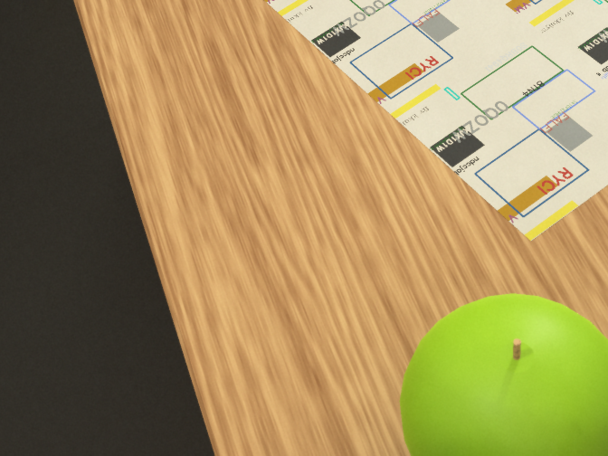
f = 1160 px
Operator: what is distance of the spot at pixel (371, 316) to the camera
Options: 829 millimeters | 2341 millimeters | 1394 millimeters | 494 millimeters
Robot: 494 millimeters
Operator: How far away from the viewer does the spot at pixel (340, 172) sit?
Options: 337 millimeters | 541 millimeters
Robot: 541 millimeters
Operator: i need the depth for the spot at pixel (228, 346)
Options: 318 millimeters | 494 millimeters | 205 millimeters
Robot: 494 millimeters
Operator: How far are the spot at pixel (371, 316) and the spot at pixel (340, 172) from each other?
Options: 80 millimeters | 40 millimeters | 57 millimeters | 29 millimeters
Robot: 80 millimeters
Operator: Estimate how far from the lens the spot at pixel (564, 293) is.
Options: 742 millimeters | 488 millimeters
Robot: 488 millimeters
Operator: How far does the spot at pixel (436, 330) lie from the point of view of this shot?
Options: 267 millimeters | 638 millimeters | 413 millimeters
Robot: 413 millimeters
Operator: In this picture, how far from the camera is the spot at pixel (391, 101)?
Options: 1063 millimeters | 562 millimeters
Robot: 562 millimeters
